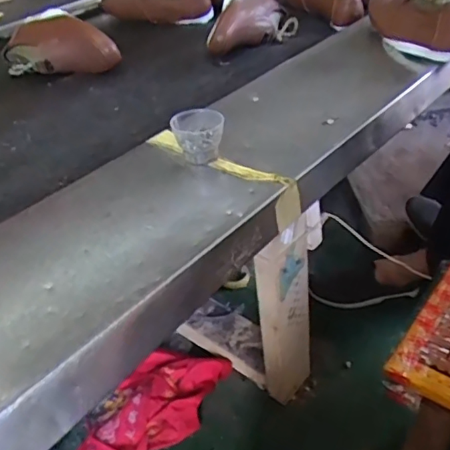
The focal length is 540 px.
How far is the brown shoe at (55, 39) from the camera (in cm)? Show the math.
Edges: (3, 55), (120, 52)
Physical size across the view ≈ 22.7 cm
Apparent size = √((120 − 3)² + (55 − 52)²) = 117 px
Distance from the camera = focal length × physical size / apparent size = 540 × 22.7 / 117 = 104.8 cm
